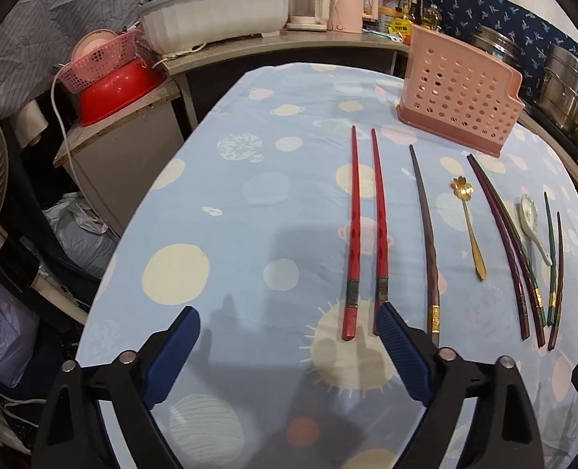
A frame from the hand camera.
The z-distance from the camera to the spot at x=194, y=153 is 25 centimeters.
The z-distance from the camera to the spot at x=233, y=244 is 18 centimeters.
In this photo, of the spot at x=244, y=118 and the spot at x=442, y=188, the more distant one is the spot at x=244, y=118.
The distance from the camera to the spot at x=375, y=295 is 15 centimeters.
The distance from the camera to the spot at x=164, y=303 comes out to 15 centimeters.
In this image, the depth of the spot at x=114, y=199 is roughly 54 centimeters.
